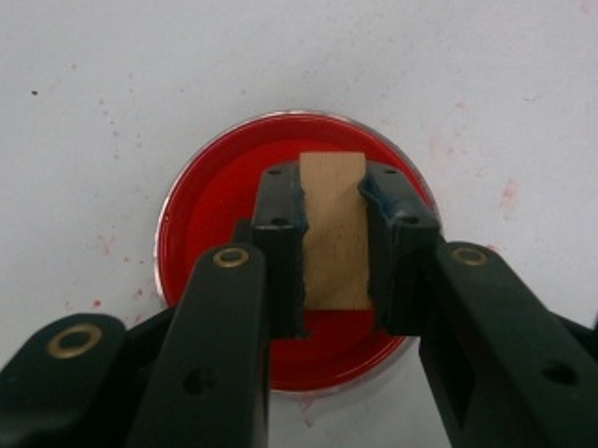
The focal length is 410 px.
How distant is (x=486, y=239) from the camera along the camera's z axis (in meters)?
0.120

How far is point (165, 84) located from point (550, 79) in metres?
0.125

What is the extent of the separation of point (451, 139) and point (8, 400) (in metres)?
0.123

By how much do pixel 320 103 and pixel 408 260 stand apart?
6.8 centimetres

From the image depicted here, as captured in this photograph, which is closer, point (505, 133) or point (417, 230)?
point (417, 230)

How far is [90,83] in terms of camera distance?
137 mm

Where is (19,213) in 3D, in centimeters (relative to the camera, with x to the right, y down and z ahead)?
(-8.9, -0.3, 13.0)

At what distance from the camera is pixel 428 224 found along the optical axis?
0.081m

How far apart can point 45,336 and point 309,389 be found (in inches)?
2.46

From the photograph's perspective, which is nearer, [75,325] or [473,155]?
[75,325]

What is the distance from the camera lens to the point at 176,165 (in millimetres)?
130

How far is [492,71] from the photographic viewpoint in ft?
0.423

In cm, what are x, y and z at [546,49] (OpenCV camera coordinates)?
(8.1, -5.7, 12.9)

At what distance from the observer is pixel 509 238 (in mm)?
120

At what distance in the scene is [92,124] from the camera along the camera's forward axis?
0.134m

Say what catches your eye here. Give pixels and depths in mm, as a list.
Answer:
- wooden stamp [335, 232]: 101 mm

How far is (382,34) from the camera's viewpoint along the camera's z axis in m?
0.133
